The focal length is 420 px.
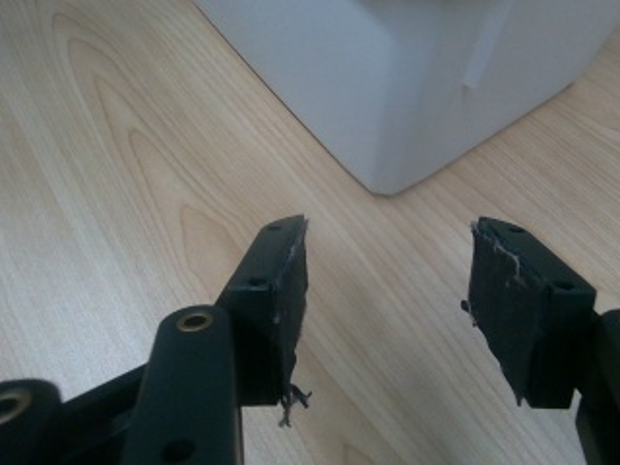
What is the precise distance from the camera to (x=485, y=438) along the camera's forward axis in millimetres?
152

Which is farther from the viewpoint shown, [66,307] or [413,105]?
[66,307]

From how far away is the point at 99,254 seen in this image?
0.646 ft

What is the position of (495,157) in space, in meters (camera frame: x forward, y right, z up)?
(0.213, 0.097, 0.039)

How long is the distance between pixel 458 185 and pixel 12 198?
0.708ft

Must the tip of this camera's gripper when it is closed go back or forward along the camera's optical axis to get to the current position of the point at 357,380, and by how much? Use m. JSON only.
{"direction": "forward", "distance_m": 0.054}

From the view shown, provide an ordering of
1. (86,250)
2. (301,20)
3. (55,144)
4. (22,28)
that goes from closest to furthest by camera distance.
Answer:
1. (301,20)
2. (86,250)
3. (55,144)
4. (22,28)

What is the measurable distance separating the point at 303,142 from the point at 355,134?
5.0cm

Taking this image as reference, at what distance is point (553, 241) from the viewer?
18.9 centimetres

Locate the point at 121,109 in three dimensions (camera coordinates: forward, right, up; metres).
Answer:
(0.239, -0.102, 0.067)

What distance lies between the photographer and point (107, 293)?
0.19 m

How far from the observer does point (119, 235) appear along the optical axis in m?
0.20

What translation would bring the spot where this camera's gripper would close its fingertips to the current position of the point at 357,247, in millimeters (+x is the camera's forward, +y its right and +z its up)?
(81, 3, 0)

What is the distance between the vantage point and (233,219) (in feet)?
0.66

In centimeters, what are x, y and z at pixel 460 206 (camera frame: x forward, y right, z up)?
(20.0, 7.4, 1.3)

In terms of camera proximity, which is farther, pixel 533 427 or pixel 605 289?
pixel 605 289

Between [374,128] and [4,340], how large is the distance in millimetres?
171

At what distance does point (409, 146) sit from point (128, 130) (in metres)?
0.15

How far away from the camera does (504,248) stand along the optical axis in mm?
85

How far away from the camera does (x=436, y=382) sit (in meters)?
0.16

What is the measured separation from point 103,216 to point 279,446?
13.2 cm

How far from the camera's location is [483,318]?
9.7 centimetres

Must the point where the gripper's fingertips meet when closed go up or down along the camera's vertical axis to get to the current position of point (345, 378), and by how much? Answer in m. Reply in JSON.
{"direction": "down", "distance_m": 0.051}

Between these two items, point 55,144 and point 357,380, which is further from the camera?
point 55,144

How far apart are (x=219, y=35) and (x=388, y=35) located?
17.1 centimetres

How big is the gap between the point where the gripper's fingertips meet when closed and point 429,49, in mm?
66

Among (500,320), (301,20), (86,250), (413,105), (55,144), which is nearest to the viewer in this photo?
(500,320)
